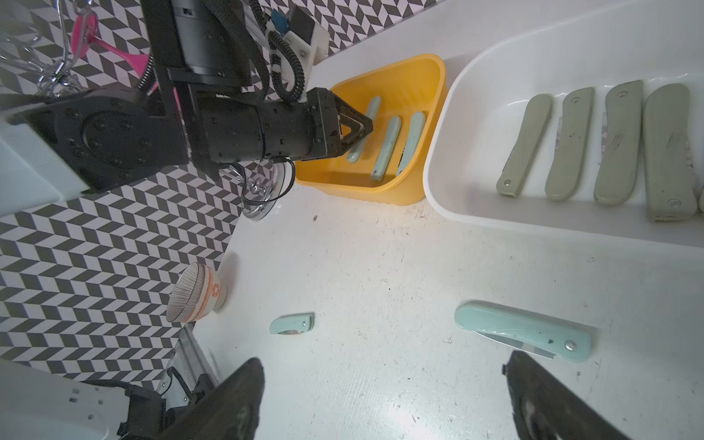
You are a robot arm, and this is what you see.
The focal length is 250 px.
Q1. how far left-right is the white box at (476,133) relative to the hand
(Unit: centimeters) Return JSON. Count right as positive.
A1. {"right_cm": 12.5}

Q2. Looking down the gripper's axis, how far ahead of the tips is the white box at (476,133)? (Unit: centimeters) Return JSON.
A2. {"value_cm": 24.4}

